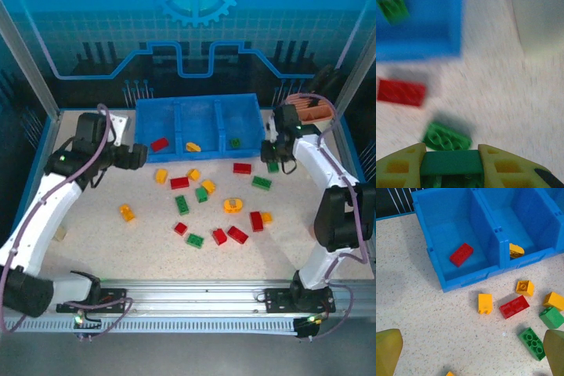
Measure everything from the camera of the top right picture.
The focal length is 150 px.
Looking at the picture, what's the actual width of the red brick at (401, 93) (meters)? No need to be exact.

0.03 meters, roughly.

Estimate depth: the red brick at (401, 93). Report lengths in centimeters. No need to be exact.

That's 20 centimeters.

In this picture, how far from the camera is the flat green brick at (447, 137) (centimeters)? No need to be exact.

The depth is 20 centimeters.

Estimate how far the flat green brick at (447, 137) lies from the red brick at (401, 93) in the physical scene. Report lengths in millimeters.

About 84 millimeters.

